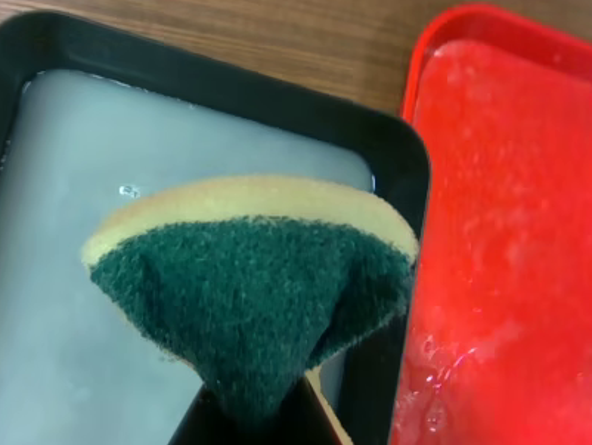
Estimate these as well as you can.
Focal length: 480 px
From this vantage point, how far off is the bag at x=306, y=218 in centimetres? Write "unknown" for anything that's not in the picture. unknown
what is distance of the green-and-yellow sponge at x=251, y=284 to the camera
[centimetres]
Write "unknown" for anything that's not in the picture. 7.1
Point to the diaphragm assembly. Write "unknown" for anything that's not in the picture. unknown
